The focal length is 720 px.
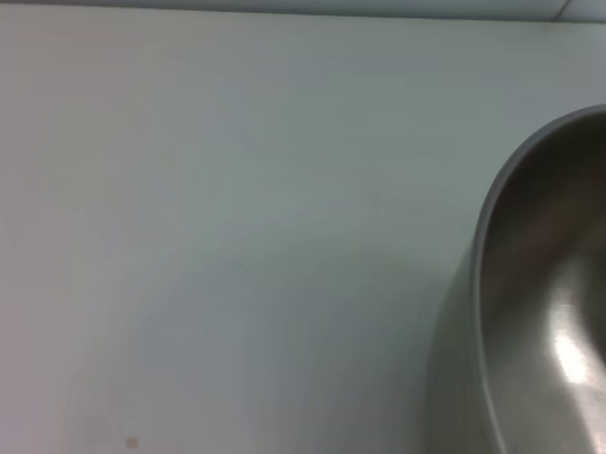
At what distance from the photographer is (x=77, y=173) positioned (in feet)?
0.910

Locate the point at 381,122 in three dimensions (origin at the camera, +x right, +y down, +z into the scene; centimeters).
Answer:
(4.0, -5.4, 36.8)

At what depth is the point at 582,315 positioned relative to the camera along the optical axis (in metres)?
0.293

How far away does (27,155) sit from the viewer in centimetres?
27.4

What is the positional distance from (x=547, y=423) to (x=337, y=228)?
0.373 ft

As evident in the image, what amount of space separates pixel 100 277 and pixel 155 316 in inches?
0.93

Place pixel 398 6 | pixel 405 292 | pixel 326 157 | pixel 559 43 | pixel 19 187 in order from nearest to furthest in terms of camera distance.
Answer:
pixel 19 187, pixel 405 292, pixel 326 157, pixel 398 6, pixel 559 43

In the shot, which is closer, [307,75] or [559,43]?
[307,75]

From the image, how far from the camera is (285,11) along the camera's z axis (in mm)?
405

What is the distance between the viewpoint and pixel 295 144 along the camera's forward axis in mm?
333

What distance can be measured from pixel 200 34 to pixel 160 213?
0.391 ft

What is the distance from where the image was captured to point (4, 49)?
0.304m

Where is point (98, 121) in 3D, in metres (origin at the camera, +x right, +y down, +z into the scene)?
(-0.083, -0.043, 0.298)

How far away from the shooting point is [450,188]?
35.5 cm

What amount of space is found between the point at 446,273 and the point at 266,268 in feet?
0.280

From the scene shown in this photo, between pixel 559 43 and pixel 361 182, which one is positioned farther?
pixel 559 43

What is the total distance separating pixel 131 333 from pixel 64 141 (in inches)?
3.47

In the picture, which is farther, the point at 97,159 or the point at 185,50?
the point at 185,50

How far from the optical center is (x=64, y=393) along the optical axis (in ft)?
0.734

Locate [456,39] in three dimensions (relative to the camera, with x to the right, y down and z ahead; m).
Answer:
(0.095, -0.117, 0.449)

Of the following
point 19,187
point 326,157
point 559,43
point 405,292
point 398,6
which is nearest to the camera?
point 19,187

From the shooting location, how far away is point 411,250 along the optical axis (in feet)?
1.043

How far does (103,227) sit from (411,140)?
170 millimetres
